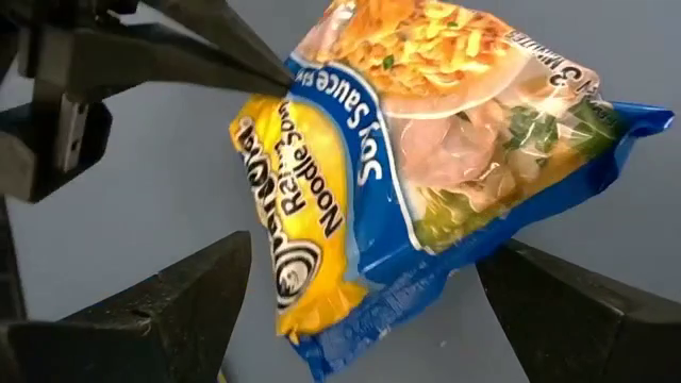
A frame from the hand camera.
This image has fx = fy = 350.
(1) What is the distance between the camera and point <415, 168>? Give it in millimeters. Just the number.
Solution: 93
(2) Say which is more distant from the camera: point <133, 211> or point <479, 71>.
Solution: point <133, 211>
(3) Which is closer to where the photo was taken from, point <463, 213> or point <620, 360>?
Solution: point <620, 360>
(4) Depth-wise, which is further back, point <543, 322> or point <211, 31>?
Solution: point <211, 31>
